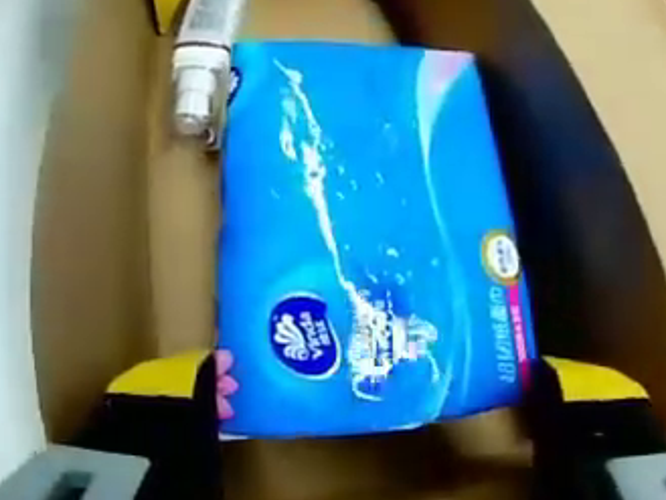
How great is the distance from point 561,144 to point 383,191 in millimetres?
64

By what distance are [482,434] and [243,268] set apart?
0.123 metres

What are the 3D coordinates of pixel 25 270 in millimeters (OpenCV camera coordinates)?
(-142, 17, 161)

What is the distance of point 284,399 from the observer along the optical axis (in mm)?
106

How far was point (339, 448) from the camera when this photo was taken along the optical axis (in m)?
0.156

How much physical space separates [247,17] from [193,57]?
0.067 m

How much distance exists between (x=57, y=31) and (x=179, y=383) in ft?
0.786

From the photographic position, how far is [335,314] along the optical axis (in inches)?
4.44

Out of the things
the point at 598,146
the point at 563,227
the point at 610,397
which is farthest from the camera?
the point at 563,227

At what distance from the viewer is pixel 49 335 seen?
7.7 cm

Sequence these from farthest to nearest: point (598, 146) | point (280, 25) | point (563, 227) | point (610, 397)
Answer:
point (280, 25)
point (563, 227)
point (598, 146)
point (610, 397)

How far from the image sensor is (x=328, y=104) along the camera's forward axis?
0.437 ft

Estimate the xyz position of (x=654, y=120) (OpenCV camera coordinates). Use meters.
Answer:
(0.114, -0.041, 0.115)

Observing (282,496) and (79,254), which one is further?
(282,496)

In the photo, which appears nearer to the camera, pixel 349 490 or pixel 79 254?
pixel 79 254

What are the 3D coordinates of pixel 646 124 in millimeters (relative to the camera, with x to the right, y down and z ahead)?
(107, -38, 112)

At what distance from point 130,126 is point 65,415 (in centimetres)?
12.2

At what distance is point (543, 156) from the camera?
0.446ft

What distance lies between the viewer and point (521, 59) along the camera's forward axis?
135mm

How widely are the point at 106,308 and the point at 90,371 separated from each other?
0.087 feet

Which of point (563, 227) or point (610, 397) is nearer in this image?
point (610, 397)

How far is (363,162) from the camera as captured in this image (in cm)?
12.8

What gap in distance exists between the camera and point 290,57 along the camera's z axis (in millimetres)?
138
